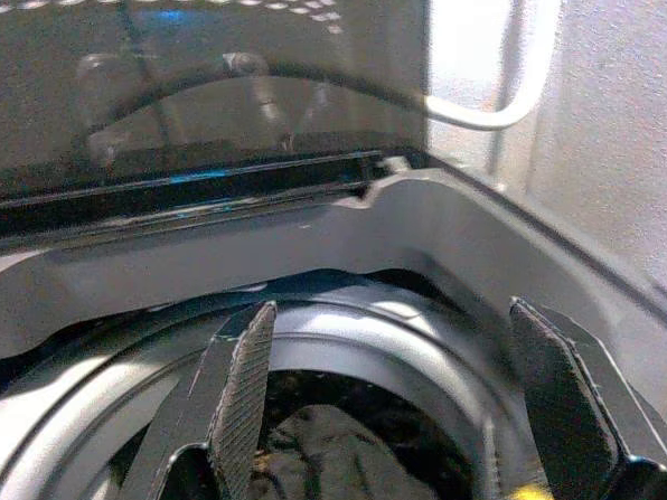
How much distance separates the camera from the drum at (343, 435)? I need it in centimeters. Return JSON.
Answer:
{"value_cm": 44.0}
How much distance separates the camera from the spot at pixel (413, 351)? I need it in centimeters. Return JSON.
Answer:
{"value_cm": 47.3}
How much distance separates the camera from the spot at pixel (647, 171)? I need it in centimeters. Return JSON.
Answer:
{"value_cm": 63.2}
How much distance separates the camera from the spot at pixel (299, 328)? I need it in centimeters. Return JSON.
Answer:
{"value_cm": 46.9}
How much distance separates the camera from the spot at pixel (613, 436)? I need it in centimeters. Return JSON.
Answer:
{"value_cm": 6.8}
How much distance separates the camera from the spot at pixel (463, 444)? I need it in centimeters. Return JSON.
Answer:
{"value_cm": 45.0}
